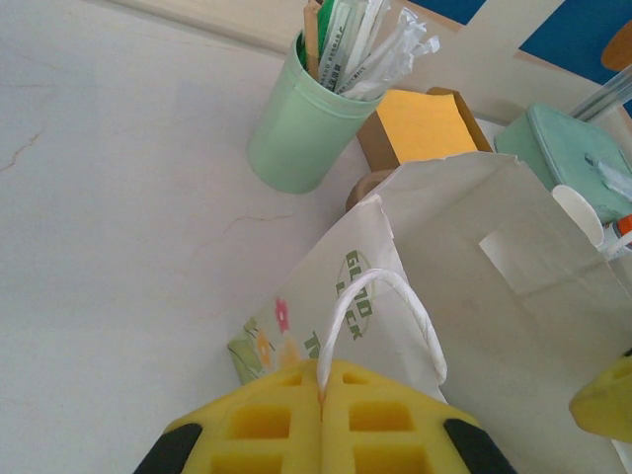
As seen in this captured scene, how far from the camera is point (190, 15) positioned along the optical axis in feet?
1.822

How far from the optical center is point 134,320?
336mm

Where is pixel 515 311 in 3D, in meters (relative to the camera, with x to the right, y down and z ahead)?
(0.122, 0.046, 0.236)

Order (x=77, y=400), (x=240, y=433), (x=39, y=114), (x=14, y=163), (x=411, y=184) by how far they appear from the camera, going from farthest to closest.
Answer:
(x=39, y=114) > (x=14, y=163) > (x=77, y=400) > (x=411, y=184) > (x=240, y=433)

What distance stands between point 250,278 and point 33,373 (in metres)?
0.192

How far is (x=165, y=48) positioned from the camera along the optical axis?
50.3cm

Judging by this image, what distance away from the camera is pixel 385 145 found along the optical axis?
52.5cm

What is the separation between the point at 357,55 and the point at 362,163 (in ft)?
0.693

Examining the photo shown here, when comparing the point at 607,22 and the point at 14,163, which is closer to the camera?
the point at 14,163

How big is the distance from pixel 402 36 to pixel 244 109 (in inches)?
10.20

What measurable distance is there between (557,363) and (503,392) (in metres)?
0.048

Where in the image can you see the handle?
(381, 276)

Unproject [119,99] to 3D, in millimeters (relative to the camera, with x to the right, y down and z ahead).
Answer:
(-223, -156, 437)

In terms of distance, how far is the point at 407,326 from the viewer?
14.1 centimetres

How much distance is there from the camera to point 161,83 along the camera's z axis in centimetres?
47.3

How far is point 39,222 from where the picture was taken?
0.341 meters

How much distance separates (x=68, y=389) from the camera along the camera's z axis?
294 mm

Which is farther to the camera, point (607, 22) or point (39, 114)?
point (607, 22)
